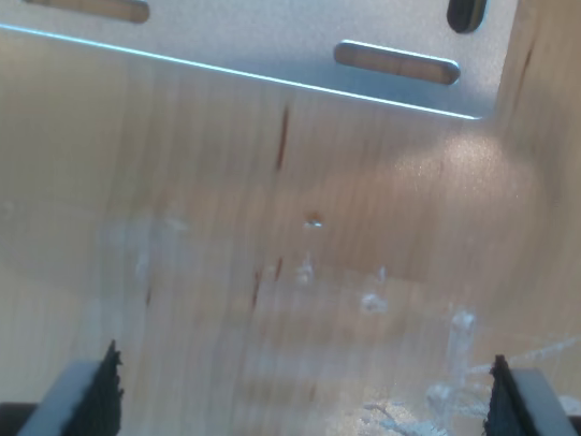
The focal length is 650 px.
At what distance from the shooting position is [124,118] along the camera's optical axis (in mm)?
163

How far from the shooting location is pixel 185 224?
0.167 m

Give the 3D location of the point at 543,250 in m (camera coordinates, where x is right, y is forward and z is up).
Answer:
(0.065, 0.168, -0.008)

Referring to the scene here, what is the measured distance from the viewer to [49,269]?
6.67 inches

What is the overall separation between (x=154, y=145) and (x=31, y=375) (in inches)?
2.67

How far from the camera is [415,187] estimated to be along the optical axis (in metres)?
0.165

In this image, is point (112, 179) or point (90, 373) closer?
point (90, 373)

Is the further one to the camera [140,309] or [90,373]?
[140,309]

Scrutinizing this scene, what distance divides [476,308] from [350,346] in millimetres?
34

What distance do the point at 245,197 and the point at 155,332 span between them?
1.67 inches

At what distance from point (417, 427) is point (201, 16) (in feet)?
0.389

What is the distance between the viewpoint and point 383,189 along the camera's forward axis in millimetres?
165

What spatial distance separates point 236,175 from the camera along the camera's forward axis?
0.165 metres

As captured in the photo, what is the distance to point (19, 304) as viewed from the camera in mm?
171

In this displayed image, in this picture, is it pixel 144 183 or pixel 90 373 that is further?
pixel 144 183

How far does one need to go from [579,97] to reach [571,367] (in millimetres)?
71

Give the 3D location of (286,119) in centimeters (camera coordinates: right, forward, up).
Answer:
(-0.1, 16.3, 2.5)

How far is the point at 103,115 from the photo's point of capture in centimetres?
16.3

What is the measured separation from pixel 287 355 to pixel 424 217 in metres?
0.051

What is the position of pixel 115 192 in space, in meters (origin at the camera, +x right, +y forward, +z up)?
(-0.044, 0.166, 0.006)

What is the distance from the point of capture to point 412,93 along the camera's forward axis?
6.27 inches
